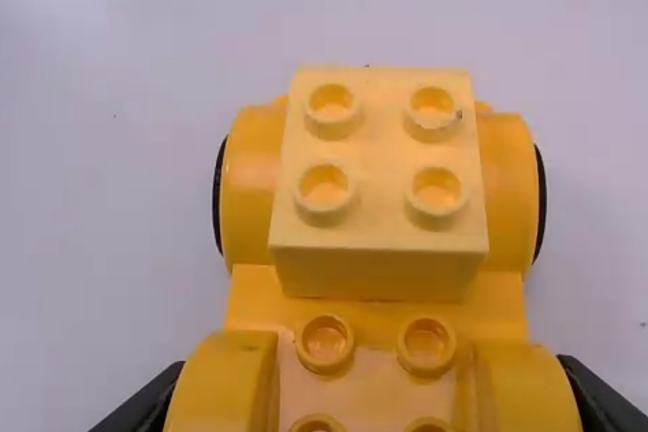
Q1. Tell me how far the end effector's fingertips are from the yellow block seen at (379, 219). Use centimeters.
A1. Roughly 3.4 centimeters.

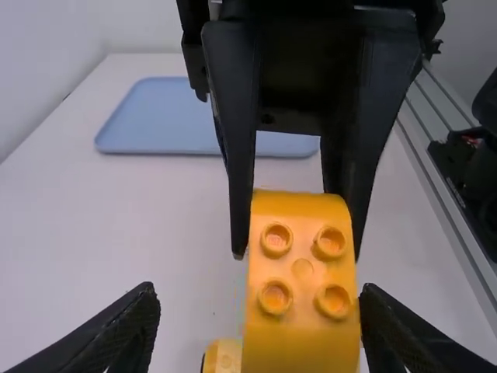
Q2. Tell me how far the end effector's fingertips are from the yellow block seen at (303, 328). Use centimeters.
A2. Roughly 2.0 centimeters.

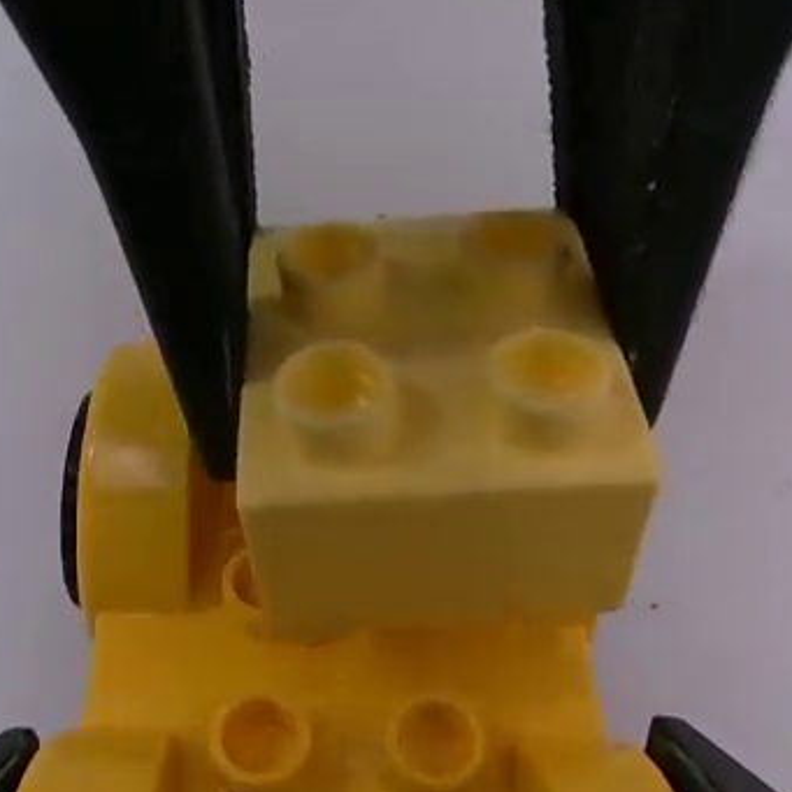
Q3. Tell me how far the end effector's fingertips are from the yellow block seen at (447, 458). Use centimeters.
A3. Roughly 4.0 centimeters.

